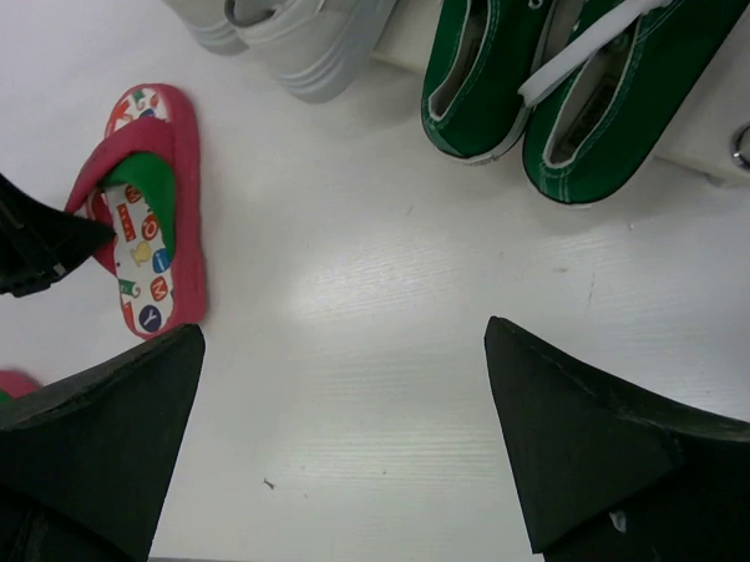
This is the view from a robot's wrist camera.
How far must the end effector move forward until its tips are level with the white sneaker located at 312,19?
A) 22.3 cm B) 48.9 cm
A
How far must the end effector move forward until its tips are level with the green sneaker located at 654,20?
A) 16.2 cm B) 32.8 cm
A
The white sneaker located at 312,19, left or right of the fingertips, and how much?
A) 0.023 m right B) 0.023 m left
B
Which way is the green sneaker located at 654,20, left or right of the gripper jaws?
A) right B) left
A
